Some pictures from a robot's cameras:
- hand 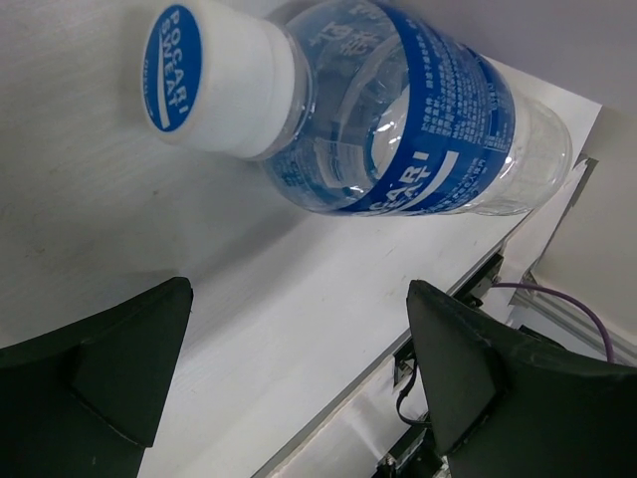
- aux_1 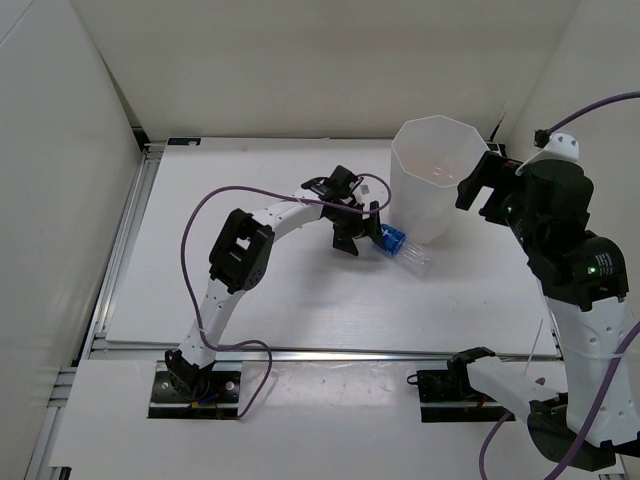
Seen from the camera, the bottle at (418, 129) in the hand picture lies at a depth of 9 cm.
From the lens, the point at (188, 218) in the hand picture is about 14 cm away.
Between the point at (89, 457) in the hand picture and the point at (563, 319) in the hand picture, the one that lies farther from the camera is the point at (563, 319) in the hand picture.
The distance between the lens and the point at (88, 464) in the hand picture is 9 cm.
